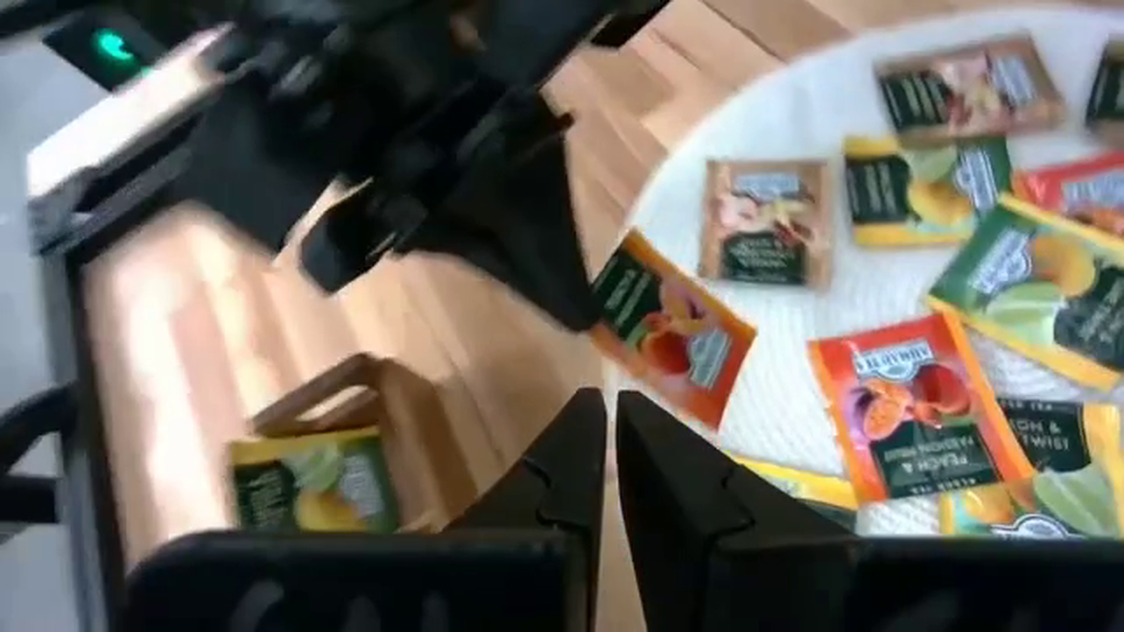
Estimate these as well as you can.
Someone directly in front of the camera, looking back at it, wants to face the orange packet at pixel column 1075, row 190. Should they turn right or left? Answer in JSON.
=> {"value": "left"}
Would panning the wrist camera slightly left bring the orange packet at pixel column 1075, row 190 nearer the image centre? Answer in JSON.
=> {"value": "no"}
